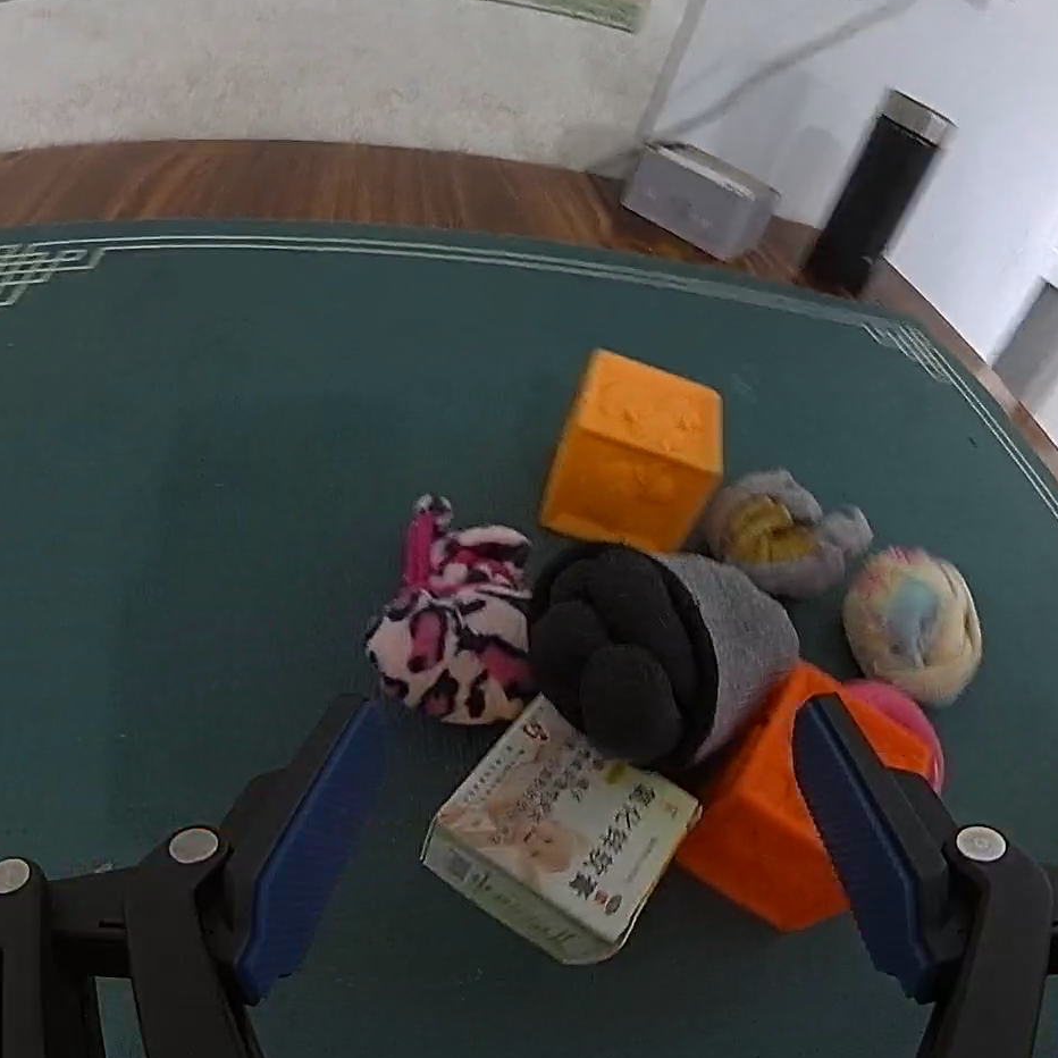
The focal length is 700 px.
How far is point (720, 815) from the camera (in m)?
0.17
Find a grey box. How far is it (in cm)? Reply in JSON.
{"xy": [681, 189], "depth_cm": 51.8}
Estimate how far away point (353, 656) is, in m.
0.21
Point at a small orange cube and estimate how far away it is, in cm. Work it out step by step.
Pixel: (637, 464)
Endpoints: (562, 434), (715, 488)
Span in the image = √((715 - 562)² + (488 - 434)²) = 162 px
Actual span ≈ 5.9 cm
Depth = focal length × actual span / span in the image = 700 × 5.9 / 162 = 25.5 cm
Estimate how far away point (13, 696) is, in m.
0.16
